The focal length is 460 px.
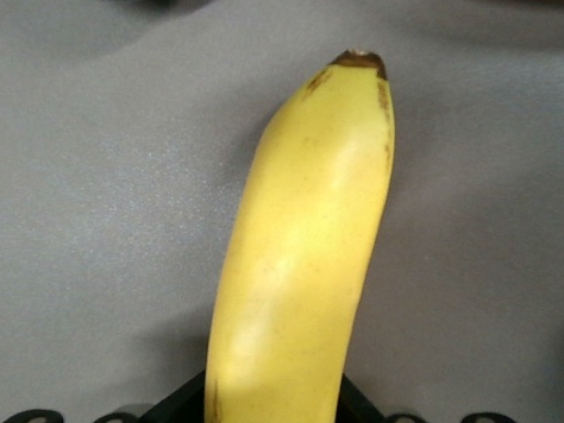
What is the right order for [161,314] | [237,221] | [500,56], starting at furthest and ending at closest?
[161,314]
[500,56]
[237,221]

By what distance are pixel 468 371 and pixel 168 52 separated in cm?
15.0

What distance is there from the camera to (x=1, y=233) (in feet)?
0.545

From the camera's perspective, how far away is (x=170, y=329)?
166 mm

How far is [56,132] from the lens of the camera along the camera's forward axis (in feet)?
0.525

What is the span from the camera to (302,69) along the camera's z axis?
0.151m

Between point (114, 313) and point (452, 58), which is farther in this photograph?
point (114, 313)

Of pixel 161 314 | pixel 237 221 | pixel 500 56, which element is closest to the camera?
pixel 237 221

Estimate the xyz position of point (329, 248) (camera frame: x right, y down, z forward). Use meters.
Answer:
(0.012, 0.009, 0.112)

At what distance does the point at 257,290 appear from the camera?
4.47 inches

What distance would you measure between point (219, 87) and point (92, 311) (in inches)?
3.61

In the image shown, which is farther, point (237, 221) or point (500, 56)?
point (500, 56)

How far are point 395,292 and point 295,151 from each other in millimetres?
70

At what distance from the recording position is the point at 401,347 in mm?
160

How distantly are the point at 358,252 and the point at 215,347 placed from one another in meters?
0.044

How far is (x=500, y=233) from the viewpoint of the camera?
152 mm

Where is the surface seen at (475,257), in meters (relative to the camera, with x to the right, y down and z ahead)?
(0.066, 0.016, 0.154)

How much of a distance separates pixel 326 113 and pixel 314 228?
29mm

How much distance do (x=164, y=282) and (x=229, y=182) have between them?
42 mm

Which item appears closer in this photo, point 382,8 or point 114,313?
point 382,8

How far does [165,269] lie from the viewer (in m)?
0.163

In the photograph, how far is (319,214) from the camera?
11.2cm

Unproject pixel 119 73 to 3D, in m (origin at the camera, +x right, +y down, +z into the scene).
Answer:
(-0.054, -0.046, 0.156)
